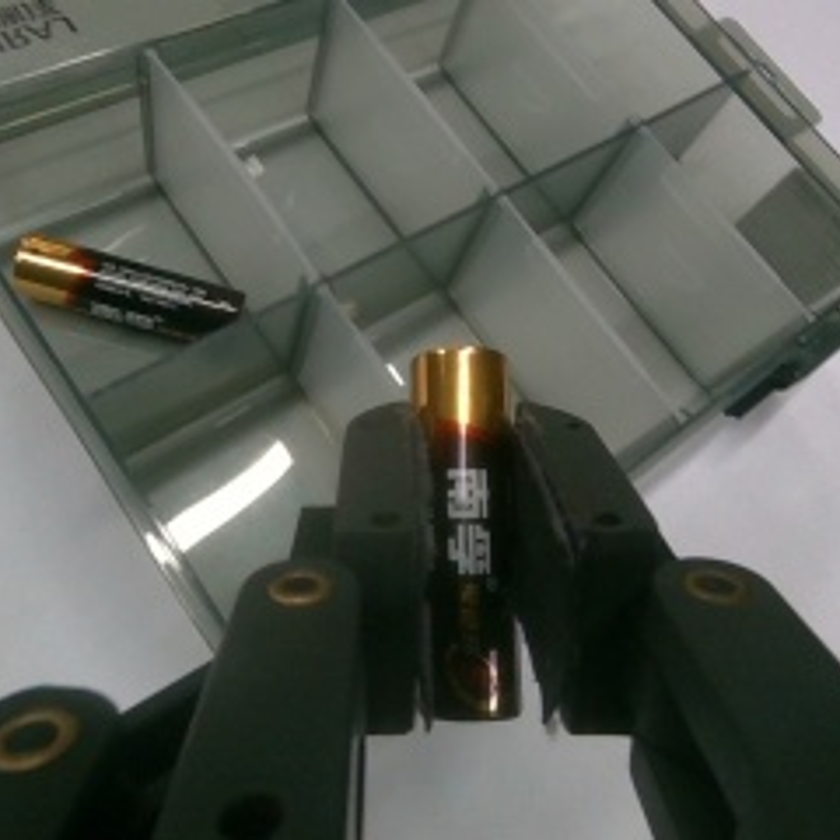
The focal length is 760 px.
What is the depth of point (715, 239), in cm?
18.4
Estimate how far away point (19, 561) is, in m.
0.155
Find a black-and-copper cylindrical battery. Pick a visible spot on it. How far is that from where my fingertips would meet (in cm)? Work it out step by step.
Where the fingertips would meet: pixel (457, 470), depth ≈ 11.4 cm
Black-and-copper cylindrical battery: pixel (460, 393), depth ≈ 9.5 cm
Forward = object depth - fingertip depth = 9.5 - 11.4 = -1.9 cm
Right of the fingertips ≈ -0.1 cm
Down from the fingertips ≈ -1.1 cm
Distance = √(forward² + right² + down²) = √((-1.9)² + (-0.1)² + (-1.1)²) = 2.2 cm
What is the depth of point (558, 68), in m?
0.198
